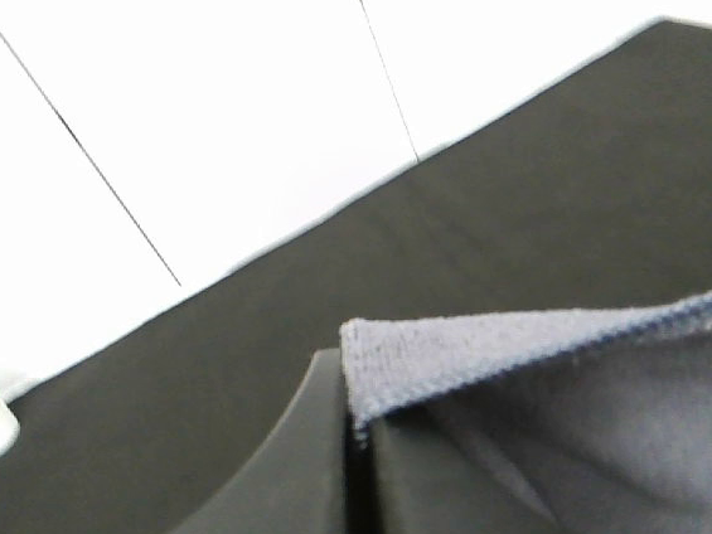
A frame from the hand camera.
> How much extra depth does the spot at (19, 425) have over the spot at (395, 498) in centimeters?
About 63 centimeters
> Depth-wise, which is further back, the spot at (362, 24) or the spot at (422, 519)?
The spot at (362, 24)
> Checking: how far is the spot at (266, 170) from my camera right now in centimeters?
About 70 centimeters
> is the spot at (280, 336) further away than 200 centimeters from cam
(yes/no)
No
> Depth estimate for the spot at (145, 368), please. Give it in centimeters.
About 69 centimeters
